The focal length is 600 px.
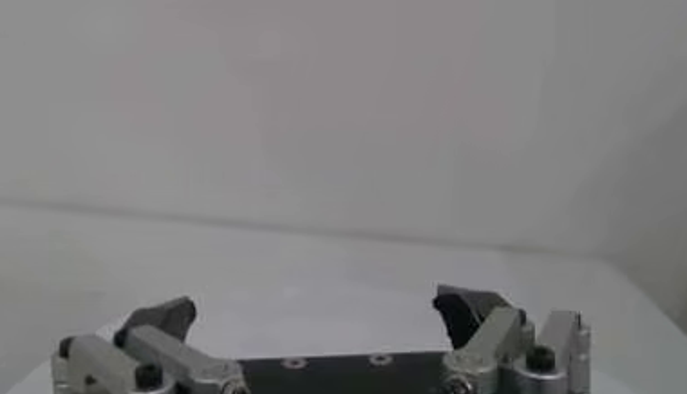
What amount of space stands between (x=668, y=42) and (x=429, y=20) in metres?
0.194

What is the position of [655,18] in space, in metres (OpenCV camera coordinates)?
(0.250, -0.144, 0.499)

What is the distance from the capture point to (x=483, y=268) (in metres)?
0.528

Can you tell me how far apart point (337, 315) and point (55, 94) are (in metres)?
0.326

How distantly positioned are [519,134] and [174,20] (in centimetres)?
31.4

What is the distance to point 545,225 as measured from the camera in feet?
1.854

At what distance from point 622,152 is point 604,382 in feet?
0.848

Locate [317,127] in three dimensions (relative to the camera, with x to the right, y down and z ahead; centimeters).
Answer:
(-2.5, -6.2, 53.1)

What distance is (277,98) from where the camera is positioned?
20.50 inches

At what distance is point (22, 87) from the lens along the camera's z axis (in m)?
0.516

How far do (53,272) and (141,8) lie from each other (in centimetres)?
23.0

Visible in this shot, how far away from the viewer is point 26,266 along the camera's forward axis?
0.446 meters

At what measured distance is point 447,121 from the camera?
529 millimetres

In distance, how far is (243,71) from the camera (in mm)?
511

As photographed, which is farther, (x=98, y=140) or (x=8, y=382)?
(x=98, y=140)

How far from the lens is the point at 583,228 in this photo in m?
0.567

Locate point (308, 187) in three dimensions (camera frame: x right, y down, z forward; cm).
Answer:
(-3.4, -0.9, 55.1)

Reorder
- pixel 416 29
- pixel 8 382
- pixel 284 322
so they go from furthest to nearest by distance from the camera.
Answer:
pixel 416 29, pixel 284 322, pixel 8 382

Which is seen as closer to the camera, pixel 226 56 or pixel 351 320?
pixel 351 320

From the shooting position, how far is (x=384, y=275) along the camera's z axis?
495 mm

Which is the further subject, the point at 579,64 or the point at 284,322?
the point at 579,64

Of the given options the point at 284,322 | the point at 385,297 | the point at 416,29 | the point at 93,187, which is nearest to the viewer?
the point at 284,322

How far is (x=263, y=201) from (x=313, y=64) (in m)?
0.136
